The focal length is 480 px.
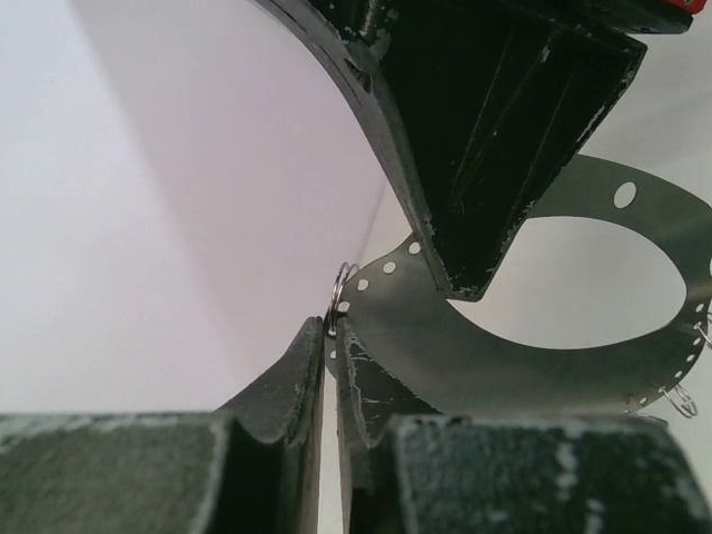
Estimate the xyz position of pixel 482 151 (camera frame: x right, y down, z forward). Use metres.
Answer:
(0.032, -0.029, 0.122)

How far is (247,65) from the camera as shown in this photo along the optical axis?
86.7cm

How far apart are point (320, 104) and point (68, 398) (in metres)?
0.678

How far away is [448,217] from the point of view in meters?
0.131

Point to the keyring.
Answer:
(530, 367)

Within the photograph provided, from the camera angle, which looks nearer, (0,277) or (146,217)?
(0,277)

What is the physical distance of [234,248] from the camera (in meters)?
0.799

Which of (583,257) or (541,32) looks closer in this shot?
(541,32)

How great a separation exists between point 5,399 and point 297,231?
505 mm

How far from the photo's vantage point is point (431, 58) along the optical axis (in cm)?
10.6

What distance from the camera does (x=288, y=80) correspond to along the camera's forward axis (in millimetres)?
914

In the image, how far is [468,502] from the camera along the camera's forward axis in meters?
0.031

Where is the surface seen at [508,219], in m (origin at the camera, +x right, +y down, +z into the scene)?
(0.043, -0.013, 0.136)

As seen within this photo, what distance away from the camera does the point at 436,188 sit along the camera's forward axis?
0.125 metres

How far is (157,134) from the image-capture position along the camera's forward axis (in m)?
0.753

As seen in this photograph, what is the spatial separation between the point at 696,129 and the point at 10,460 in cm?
60.5

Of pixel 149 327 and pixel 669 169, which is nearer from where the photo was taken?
pixel 669 169

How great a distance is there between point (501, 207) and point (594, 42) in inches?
1.73
